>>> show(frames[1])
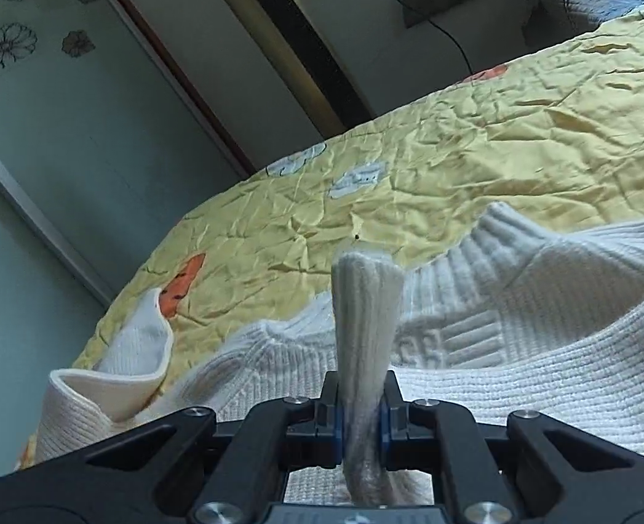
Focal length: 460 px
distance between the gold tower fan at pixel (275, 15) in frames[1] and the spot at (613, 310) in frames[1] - 0.863 m
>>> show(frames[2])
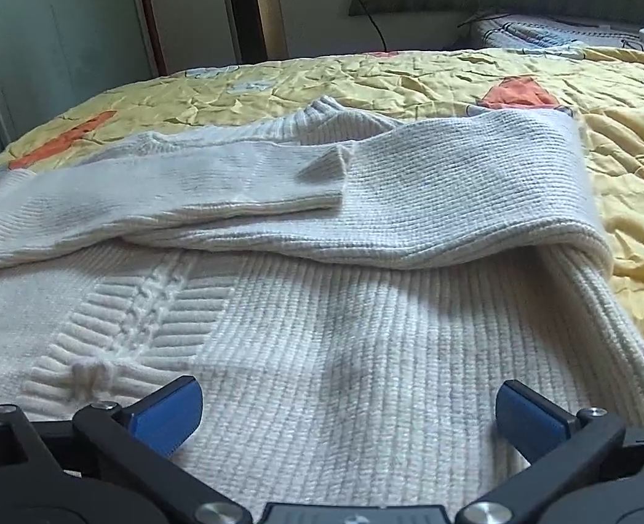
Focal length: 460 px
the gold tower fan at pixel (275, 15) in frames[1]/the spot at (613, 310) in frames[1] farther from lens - the gold tower fan at pixel (275, 15) in frames[1]
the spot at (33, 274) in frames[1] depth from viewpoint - 0.846 m
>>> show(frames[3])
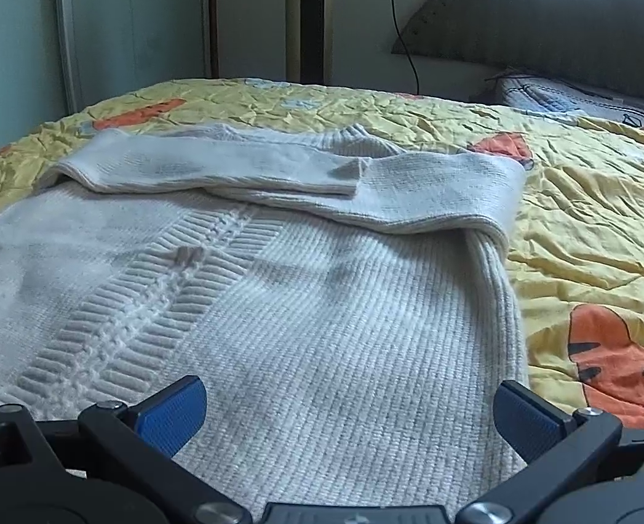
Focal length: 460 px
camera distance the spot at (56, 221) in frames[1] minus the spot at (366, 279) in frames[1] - 0.794 m
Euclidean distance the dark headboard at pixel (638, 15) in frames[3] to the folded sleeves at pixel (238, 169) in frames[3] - 1.569 m
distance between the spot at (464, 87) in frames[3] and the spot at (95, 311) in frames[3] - 1.508 m
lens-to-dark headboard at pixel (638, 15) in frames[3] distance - 1.136 m
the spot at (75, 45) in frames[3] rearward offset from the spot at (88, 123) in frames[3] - 0.350 m
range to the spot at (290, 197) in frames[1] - 0.552 m
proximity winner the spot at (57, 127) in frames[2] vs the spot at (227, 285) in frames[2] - the spot at (227, 285) in frames[2]
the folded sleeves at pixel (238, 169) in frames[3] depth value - 0.421 m
